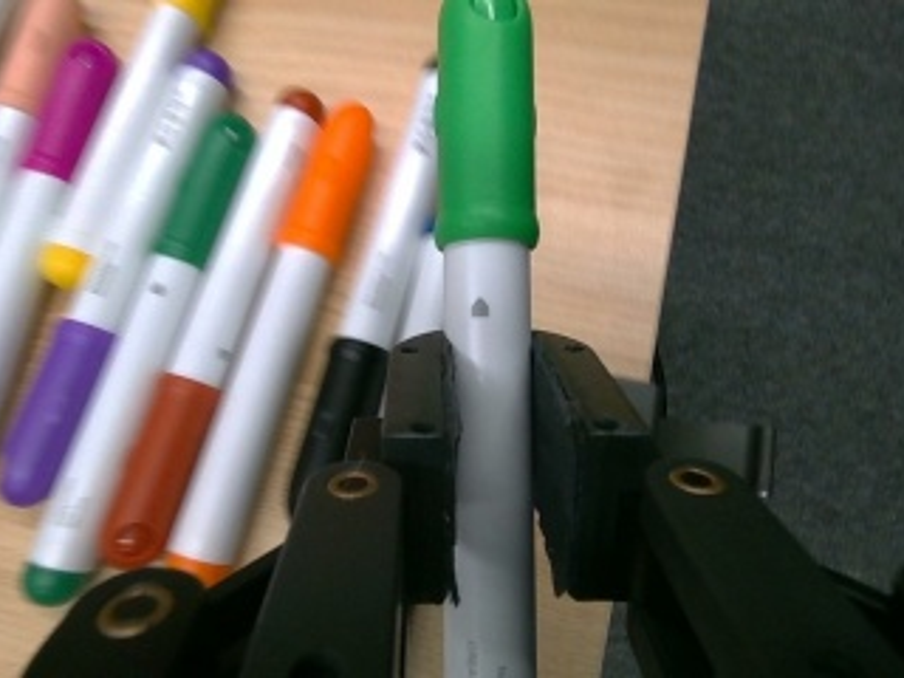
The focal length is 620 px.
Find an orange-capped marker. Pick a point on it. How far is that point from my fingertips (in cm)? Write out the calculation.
Where the fingertips would meet: at (482, 374), depth: about 11.2 cm
Orange-capped marker: at (224, 484), depth: about 14.9 cm
Forward = object depth - fingertip depth = 14.9 - 11.2 = 3.7 cm
Right of the fingertips: about -6.0 cm
Down from the fingertips: about 2.9 cm
Total distance = sqrt(forward^2 + right^2 + down^2) = sqrt(3.7^2 + (-6.0)^2 + 2.9^2) = 7.6 cm
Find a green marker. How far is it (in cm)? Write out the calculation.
Location: (487, 227)
Opposite edges: (450, 339), (529, 339)
Size in the image = 529 - 450 = 79 px
True size: about 1.2 cm
Depth = focal length * true size / size in the image = 620 * 1.2 / 79 = 9.4 cm
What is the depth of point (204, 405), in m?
0.155
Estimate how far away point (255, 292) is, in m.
0.165
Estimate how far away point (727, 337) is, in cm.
82.5
